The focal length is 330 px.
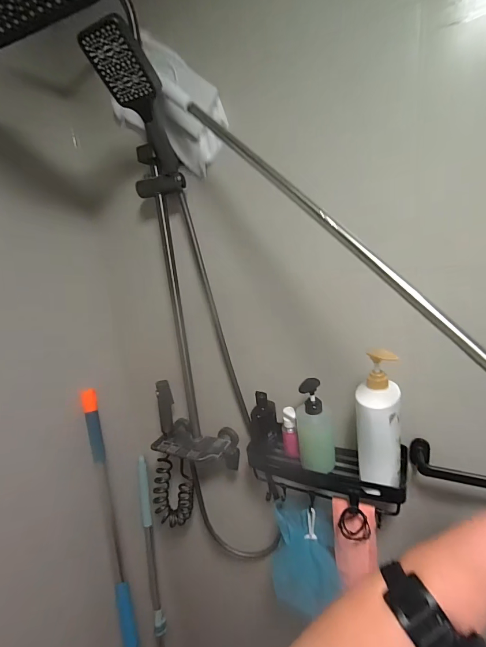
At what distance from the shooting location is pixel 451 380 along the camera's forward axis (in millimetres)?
641

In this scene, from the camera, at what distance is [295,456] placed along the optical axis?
725 millimetres

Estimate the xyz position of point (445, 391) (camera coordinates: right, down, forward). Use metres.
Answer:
(0.395, 0.133, 0.650)

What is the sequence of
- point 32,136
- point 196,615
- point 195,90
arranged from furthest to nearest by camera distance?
1. point 196,615
2. point 32,136
3. point 195,90

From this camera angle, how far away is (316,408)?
65.9cm

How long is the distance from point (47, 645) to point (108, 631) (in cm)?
17.3

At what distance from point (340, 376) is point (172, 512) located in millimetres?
643

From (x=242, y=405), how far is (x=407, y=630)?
1.866ft

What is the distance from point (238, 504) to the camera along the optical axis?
3.036 feet

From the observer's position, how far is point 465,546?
29.5cm

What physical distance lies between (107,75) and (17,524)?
1.05m

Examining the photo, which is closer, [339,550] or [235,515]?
[339,550]

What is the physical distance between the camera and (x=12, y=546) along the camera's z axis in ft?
2.73

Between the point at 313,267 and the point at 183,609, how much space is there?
1.29 m

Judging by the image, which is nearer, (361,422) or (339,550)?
(361,422)

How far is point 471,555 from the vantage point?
291mm

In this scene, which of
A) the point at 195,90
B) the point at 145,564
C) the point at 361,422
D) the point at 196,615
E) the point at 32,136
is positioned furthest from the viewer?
the point at 196,615

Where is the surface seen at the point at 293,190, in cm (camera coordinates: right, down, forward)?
(7.3, -19.3, 48.6)

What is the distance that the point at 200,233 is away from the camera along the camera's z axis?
0.75m

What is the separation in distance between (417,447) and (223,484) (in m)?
0.52

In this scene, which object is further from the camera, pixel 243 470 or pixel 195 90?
pixel 243 470

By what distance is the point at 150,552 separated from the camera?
1.08 metres

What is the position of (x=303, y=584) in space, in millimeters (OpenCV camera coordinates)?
(120, 522, 663)
